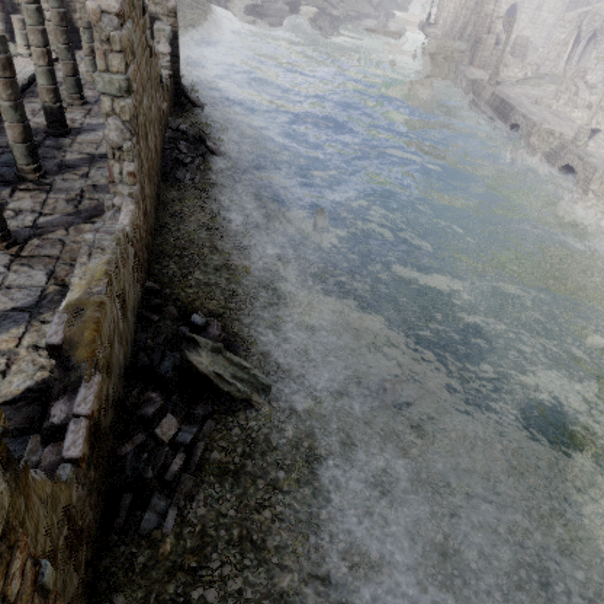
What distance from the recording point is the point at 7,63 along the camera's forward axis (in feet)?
40.1

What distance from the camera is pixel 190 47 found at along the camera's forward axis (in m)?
42.3

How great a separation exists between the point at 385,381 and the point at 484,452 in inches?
127

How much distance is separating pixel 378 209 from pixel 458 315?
28.3 ft

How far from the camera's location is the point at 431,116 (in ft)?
128

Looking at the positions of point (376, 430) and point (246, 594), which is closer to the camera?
point (246, 594)

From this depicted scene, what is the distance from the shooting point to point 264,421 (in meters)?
11.0

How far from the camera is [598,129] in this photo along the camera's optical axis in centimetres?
3445

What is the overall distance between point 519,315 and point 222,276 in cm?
1118

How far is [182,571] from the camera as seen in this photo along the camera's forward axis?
7559mm

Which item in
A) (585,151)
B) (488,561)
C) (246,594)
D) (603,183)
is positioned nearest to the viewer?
(246,594)

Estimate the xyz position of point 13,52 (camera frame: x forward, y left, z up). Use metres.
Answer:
(23.90, 13.46, 11.45)

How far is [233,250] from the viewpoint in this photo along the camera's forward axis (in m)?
17.4

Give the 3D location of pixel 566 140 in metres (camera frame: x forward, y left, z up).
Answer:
(31.07, -17.26, 10.30)

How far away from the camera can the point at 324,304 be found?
53.3 feet

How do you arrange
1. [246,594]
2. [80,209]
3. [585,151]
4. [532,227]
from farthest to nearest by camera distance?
[585,151] → [532,227] → [80,209] → [246,594]

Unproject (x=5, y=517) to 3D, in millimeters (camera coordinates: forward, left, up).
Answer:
(3197, 2096, -1536)

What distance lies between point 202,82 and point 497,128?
22396mm

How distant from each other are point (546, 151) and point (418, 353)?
24.0m

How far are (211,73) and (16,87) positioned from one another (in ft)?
90.5

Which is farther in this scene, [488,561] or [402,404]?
[402,404]

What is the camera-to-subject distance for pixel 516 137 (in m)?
35.9

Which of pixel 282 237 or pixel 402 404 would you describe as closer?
pixel 402 404
